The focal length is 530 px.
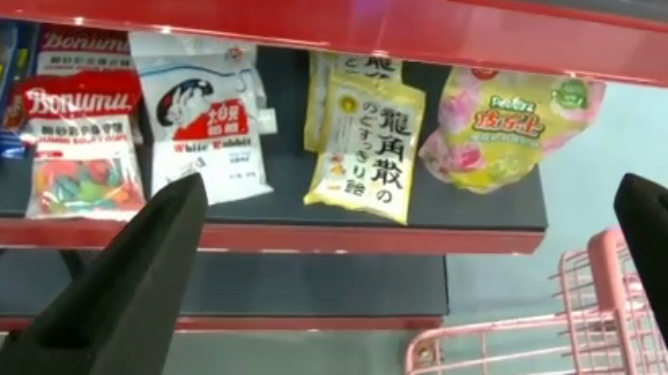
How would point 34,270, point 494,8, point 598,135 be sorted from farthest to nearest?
point 598,135
point 34,270
point 494,8

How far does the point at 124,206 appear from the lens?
61.8cm

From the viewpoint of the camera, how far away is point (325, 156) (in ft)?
2.17

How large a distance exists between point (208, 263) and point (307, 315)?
0.21 meters

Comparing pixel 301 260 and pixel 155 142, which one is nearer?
pixel 155 142

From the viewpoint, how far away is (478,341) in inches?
43.43

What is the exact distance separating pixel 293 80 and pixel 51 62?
287mm

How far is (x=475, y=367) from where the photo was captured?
3.541 feet

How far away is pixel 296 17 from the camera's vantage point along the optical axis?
29.8cm

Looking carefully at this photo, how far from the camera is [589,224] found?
1307 mm

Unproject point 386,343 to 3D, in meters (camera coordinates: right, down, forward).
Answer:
(0.108, 0.327, 1.098)

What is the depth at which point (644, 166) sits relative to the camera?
139.8 centimetres

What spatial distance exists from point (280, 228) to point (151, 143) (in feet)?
0.58

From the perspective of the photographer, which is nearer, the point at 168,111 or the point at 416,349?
the point at 168,111

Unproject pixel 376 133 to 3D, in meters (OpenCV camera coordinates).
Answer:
(0.054, -0.068, 0.687)

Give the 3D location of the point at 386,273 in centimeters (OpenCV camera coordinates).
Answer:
(10.3, 17.3, 105.4)

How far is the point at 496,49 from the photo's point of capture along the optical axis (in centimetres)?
32.6

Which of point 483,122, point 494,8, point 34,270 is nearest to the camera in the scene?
point 494,8

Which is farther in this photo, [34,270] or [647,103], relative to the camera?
[647,103]

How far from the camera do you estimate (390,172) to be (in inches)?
26.59

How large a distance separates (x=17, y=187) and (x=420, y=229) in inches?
18.34

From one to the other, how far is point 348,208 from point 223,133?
173mm

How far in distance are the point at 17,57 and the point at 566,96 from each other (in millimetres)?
624
